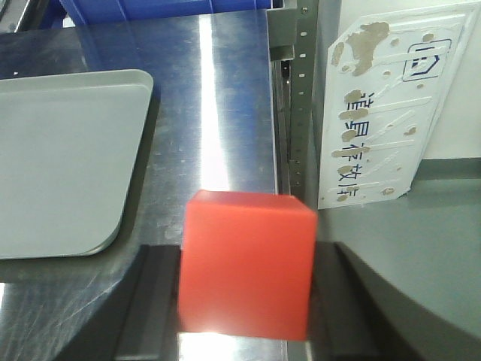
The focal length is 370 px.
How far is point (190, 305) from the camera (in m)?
0.094
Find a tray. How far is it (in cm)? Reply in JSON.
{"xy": [68, 158], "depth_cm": 38.4}
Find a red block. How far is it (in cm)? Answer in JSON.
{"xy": [247, 259], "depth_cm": 9.4}
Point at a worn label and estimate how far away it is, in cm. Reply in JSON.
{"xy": [383, 113], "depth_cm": 92.6}
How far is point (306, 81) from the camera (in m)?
0.793
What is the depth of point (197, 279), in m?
0.094
